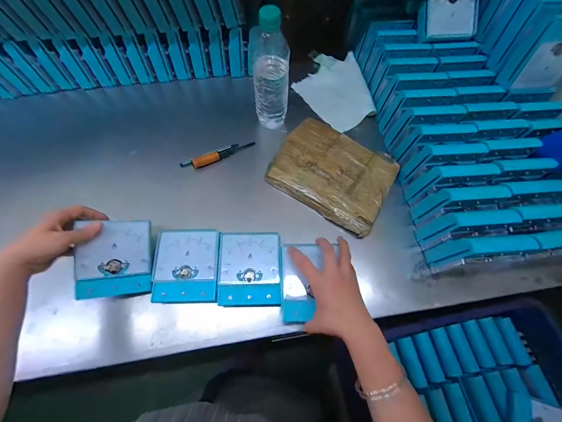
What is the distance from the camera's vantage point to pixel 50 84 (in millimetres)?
588

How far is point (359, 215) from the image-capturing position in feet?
1.606

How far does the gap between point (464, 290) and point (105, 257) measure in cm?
59.5

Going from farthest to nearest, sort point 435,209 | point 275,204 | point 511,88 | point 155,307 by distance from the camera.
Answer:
point 155,307
point 275,204
point 511,88
point 435,209

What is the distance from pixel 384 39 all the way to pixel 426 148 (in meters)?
0.270

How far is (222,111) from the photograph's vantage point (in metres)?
0.854

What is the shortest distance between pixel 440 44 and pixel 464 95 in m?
0.148

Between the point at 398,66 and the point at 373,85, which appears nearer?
the point at 398,66

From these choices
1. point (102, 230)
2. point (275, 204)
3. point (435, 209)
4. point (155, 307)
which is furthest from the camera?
point (155, 307)

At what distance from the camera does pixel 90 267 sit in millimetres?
385

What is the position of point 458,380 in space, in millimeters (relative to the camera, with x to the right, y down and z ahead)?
(392, 376, 588)

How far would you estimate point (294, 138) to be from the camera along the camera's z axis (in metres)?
0.541

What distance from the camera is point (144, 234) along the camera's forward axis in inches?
16.71

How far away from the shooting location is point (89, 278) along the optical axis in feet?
1.254

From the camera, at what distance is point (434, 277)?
472 mm

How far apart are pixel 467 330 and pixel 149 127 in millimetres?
966

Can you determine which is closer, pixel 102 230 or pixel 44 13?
pixel 102 230

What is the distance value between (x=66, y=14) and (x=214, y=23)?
0.256 m

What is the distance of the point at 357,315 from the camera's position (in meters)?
0.334

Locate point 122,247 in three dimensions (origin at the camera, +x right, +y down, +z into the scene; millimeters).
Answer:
(-244, 56, 409)

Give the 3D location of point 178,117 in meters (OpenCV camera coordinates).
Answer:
(-0.303, -0.276, 0.786)

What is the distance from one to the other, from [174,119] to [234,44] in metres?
0.315

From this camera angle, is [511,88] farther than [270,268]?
Yes
